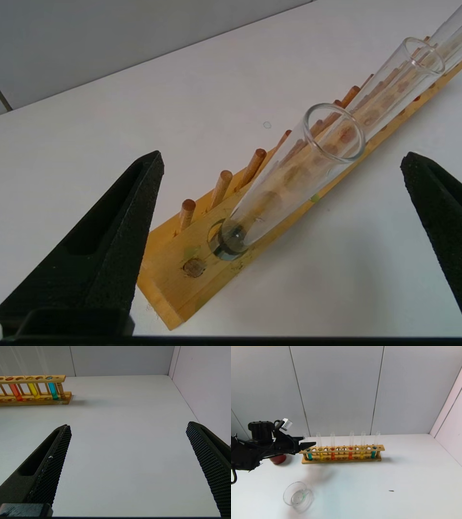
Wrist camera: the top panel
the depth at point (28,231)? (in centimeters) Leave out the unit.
23
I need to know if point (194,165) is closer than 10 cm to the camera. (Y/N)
N
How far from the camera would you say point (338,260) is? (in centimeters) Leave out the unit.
27
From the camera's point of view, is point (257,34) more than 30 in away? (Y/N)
N
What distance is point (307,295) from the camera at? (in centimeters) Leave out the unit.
25
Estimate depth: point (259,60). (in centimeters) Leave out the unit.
37
